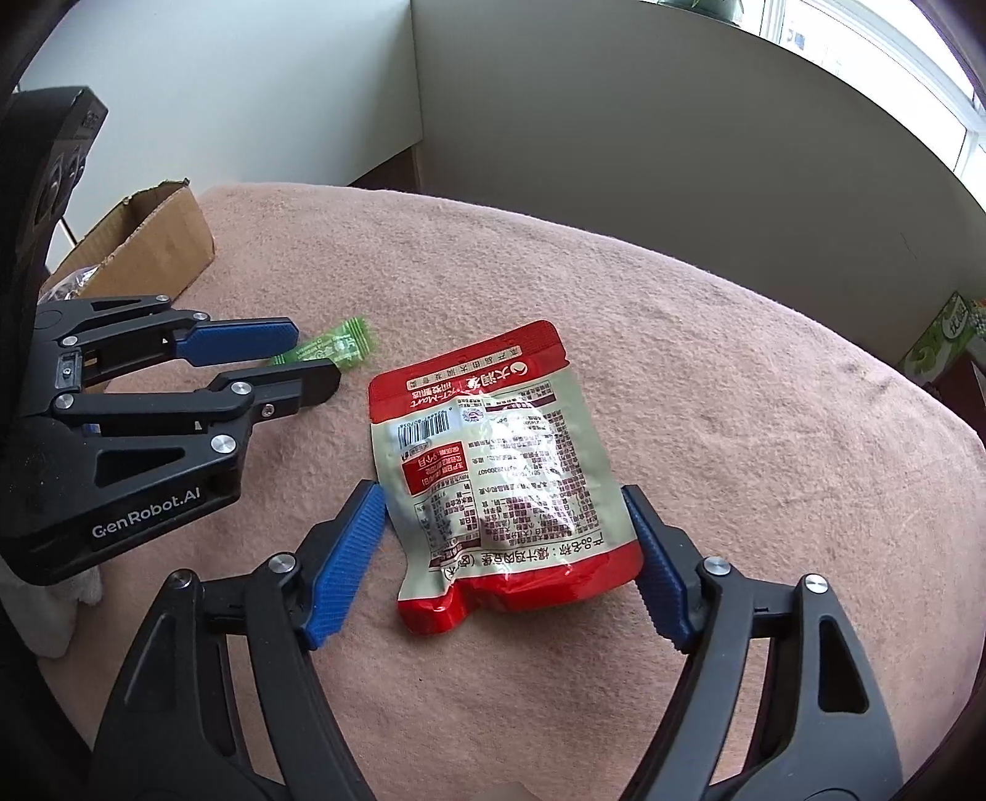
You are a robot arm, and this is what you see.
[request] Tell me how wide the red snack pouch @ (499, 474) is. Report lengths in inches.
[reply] Around 2.9 inches across.
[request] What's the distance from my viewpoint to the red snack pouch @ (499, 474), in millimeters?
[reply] I'd say 111 millimeters.
